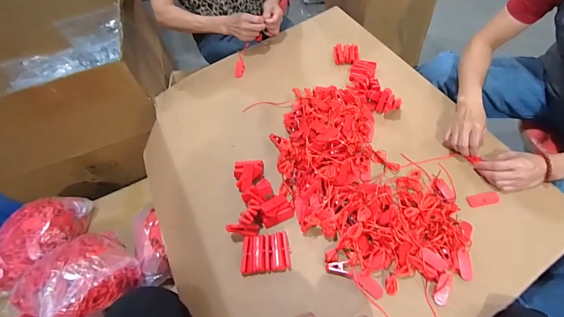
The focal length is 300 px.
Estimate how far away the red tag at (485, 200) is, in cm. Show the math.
Edges: (467, 202), (499, 196)
Actual span ≈ 6.3 cm
Span in the image = √((499 - 467)² + (202 - 196)²) = 33 px
Depth = focal length × actual span / span in the image = 300 × 6.3 / 33 = 57.3 cm
